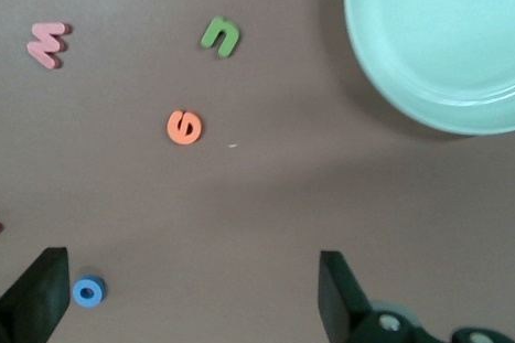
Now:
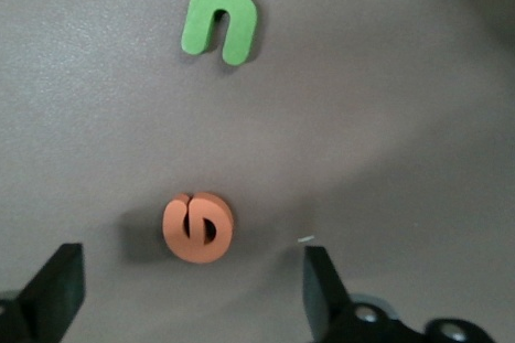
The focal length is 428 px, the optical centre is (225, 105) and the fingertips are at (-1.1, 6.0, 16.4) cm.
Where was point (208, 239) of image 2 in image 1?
[187, 133]
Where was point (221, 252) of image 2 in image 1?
[192, 140]
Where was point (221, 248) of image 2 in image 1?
[193, 138]
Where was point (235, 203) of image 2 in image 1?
[204, 119]
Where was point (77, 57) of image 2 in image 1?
[148, 31]
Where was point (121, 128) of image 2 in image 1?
[159, 70]
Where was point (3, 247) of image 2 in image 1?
[79, 114]
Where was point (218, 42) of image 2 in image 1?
[217, 44]
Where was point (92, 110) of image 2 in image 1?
[147, 58]
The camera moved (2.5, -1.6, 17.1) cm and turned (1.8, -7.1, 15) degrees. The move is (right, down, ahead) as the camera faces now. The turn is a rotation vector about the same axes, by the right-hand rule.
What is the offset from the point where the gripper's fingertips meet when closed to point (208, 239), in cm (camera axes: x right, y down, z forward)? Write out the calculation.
Same point in image 1: (187, 133)
Lens distortion: small
With the camera's turn undone = (187, 133) rotated by (-1.8, 7.1, -15) degrees = (250, 148)
Disparity in y = 148 - 239 = -91 px
Pixels from centre = 148 - 105 = 43 px
Depth = (focal length * move down - pixels from centre * move ahead) / disparity = (428 * (-1.6) - 43 * 17.1) / (-91) = (-684.8 - 735.3) / (-91) = -1420.1 / (-91) = 15.6 cm
Right of the camera = (x - centre x) * depth / focal length = (208 - 225) * 15.6 / 428 = -0.6 cm
Down from the camera = (y - centre y) * depth / focal length = (239 - 105) * 15.6 / 428 = 4.9 cm
From the fingertips = (right, down, depth) - fingertips = (-0.6, 4.9, 15.6) - (-1.1, 6.0, 16.4) = (0.5, -1.1, -0.8) cm
Would the fingertips close on that exact spot? maybe
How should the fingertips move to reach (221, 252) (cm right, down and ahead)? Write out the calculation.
Same point in image 1: (192, 140)
Lens distortion: small
With the camera's turn undone = (192, 140) rotated by (-1.8, 7.1, -15) degrees = (256, 154)
Disparity in y = 154 - 252 = -98 px
Pixels from centre = 154 - 105 = 49 px
Depth = (focal length * move down - pixels from centre * move ahead) / disparity = (428 * (-1.6) - 49 * 17.1) / (-98) = (-684.8 - 837.9) / (-98) = -1522.7 / (-98) = 15.5 cm
Right of the camera = (x - centre x) * depth / focal length = (221 - 225) * 15.5 / 428 = -0.1 cm
Down from the camera = (y - centre y) * depth / focal length = (252 - 105) * 15.5 / 428 = 5.3 cm
From the fingertips = (right, down, depth) - fingertips = (-0.1, 5.3, 15.5) - (-1.1, 6.0, 16.4) = (1.0, -0.7, -0.9) cm
Would the fingertips close on that exact spot? yes
